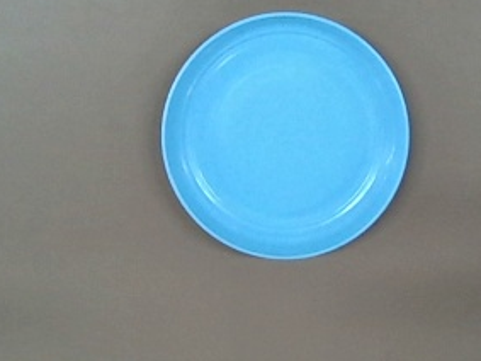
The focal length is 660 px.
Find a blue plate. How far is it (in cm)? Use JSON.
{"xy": [286, 118], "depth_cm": 54.3}
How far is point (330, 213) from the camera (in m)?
0.556
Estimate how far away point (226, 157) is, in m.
0.547
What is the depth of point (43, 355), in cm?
58.9
